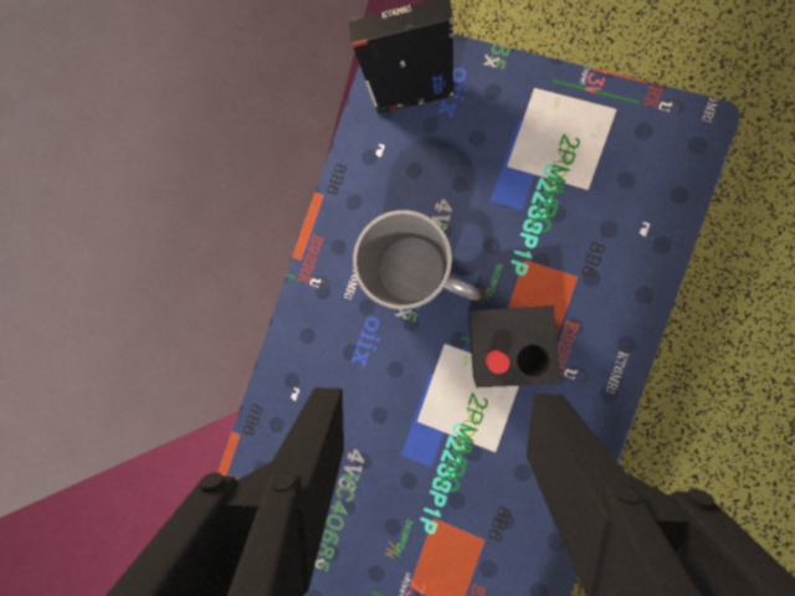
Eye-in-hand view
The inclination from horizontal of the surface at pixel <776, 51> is 0 deg.
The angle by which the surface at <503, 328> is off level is 0 deg.
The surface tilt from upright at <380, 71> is 0 deg.
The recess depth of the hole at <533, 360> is 5.0cm.
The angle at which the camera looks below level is 82 deg.
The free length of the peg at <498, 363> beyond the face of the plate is 1.8cm.
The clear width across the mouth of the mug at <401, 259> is 7.8cm.
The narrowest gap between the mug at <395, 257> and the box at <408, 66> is 13.0cm.
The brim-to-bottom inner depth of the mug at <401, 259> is 7.8cm.
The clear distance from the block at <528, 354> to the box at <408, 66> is 22.4cm.
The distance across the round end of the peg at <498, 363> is 1.7cm.
